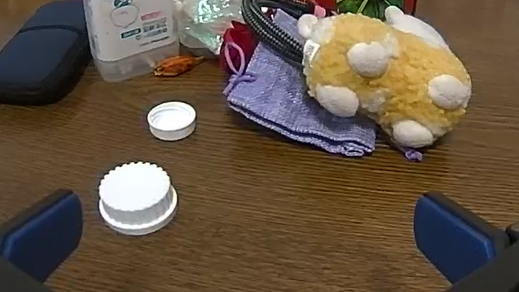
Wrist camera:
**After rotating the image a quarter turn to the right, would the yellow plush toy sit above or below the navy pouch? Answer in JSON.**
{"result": "below"}

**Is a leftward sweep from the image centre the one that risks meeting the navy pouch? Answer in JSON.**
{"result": "yes"}

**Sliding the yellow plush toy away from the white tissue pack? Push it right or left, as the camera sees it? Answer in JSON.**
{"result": "right"}

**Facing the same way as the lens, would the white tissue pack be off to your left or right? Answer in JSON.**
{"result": "left"}

